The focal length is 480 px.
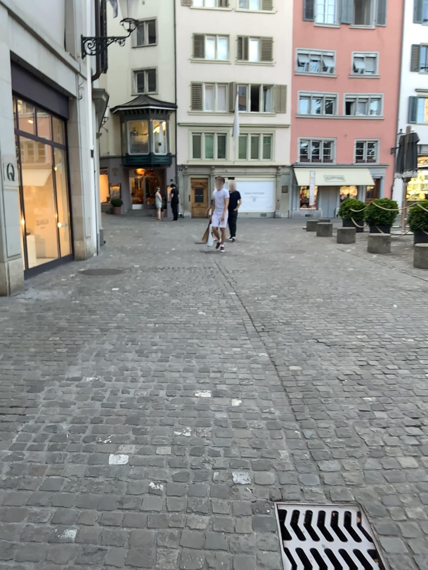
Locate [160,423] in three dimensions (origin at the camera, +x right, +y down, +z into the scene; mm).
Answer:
(-305, 838, 2771)

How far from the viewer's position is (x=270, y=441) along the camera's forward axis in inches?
103

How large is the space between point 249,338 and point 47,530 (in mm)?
2736

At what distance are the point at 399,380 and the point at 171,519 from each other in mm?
2061

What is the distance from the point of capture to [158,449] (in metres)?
2.48

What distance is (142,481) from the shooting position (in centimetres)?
222

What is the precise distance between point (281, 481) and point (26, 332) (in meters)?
3.01

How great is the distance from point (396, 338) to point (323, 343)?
69 centimetres

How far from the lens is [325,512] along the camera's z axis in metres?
2.08

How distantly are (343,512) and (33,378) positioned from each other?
2.27m

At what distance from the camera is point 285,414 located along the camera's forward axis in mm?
2928

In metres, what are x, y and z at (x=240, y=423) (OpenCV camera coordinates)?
(0.16, 0.85, 2.81)

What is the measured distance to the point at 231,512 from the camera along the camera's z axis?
2037mm

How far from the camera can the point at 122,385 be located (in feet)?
10.8

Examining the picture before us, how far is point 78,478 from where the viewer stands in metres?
2.21

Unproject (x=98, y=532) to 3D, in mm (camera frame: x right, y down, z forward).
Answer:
(-453, 1000, 1883)

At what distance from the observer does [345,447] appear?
2.55 m
